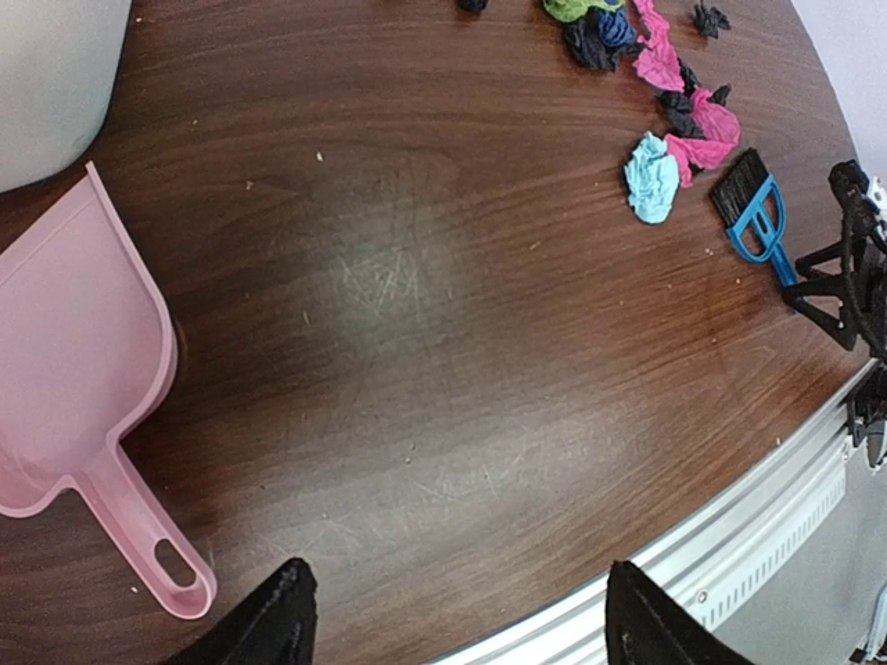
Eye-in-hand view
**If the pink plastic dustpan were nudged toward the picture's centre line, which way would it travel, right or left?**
right

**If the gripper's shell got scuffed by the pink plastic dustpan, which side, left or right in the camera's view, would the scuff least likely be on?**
right

